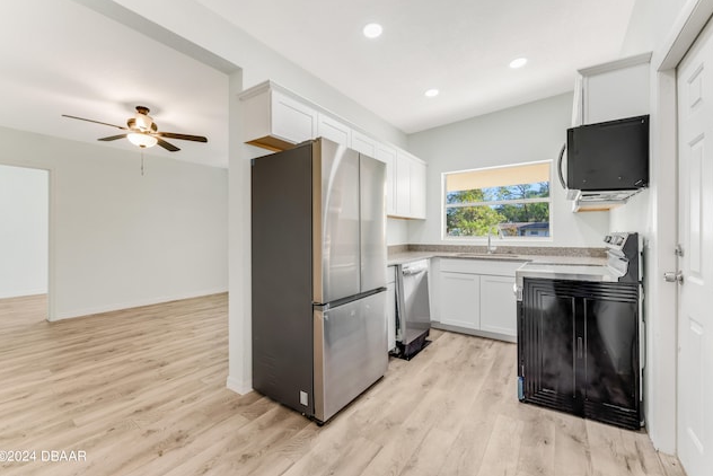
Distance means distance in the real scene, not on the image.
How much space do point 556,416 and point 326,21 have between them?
3203 millimetres

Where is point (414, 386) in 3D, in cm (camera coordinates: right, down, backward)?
(46, 117, -237)

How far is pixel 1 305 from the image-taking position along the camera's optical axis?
5215mm

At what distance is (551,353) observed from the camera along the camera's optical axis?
201 cm

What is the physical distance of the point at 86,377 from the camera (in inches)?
100

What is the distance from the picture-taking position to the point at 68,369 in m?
2.70

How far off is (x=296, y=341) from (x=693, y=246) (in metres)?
2.14

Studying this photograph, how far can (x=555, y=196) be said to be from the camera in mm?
3542

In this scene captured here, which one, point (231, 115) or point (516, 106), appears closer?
point (231, 115)

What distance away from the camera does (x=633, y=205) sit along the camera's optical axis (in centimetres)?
215

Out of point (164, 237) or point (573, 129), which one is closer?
point (573, 129)

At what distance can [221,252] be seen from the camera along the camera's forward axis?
6.52 metres

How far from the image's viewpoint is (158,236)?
5.47 m

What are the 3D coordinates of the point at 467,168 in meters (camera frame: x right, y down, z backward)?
(1.52, -0.95, -4.11)

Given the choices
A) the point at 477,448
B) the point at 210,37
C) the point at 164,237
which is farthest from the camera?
the point at 164,237

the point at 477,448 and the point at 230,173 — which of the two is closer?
the point at 477,448

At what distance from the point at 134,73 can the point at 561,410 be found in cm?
442

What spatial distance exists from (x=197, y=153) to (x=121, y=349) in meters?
3.49

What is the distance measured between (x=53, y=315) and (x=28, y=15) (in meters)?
3.96

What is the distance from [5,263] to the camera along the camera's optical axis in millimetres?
5744

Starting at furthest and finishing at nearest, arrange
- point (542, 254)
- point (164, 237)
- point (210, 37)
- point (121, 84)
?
point (164, 237)
point (542, 254)
point (121, 84)
point (210, 37)

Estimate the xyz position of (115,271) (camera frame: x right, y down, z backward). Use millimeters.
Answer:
(-3930, 542, -4876)

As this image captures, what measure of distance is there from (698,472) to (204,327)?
173 inches
